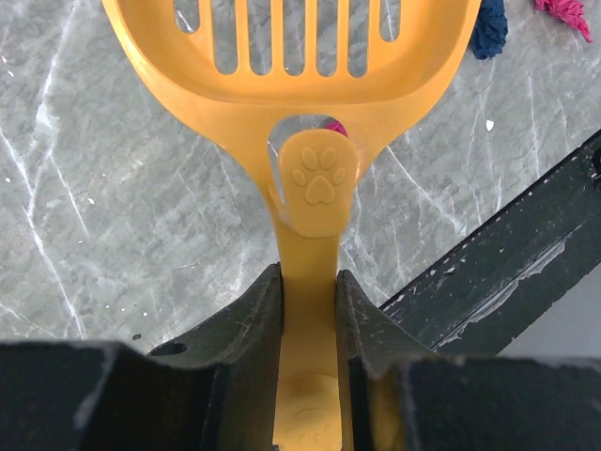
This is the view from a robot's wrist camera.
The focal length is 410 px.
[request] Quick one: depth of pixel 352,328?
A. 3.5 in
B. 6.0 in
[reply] A
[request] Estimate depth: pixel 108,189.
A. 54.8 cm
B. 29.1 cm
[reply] B
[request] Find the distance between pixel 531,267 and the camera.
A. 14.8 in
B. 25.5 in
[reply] A
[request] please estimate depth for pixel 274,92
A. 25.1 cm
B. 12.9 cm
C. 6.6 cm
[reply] B
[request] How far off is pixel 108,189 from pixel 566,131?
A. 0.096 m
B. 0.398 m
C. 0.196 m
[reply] B
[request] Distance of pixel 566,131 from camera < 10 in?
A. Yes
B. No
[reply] B
